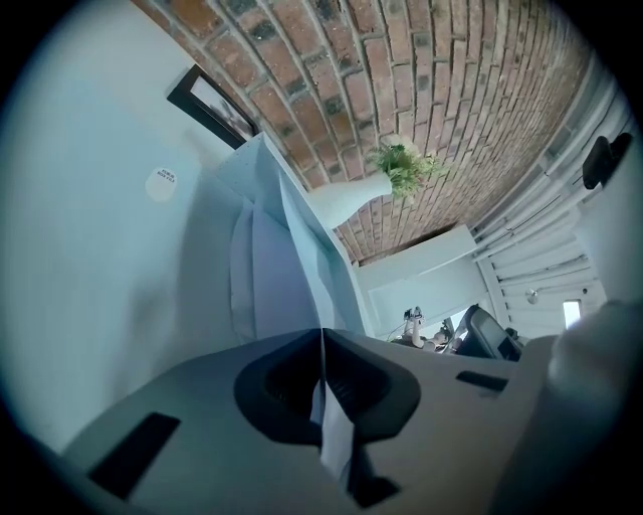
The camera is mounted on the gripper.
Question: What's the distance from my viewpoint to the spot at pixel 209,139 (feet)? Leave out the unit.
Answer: 0.4

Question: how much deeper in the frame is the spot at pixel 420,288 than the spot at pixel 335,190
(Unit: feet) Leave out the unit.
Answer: 4.3

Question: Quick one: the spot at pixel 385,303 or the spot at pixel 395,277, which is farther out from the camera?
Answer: spot at pixel 385,303

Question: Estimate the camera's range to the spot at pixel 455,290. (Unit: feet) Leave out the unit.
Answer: 5.0

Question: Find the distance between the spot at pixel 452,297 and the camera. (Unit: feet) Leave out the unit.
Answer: 4.9

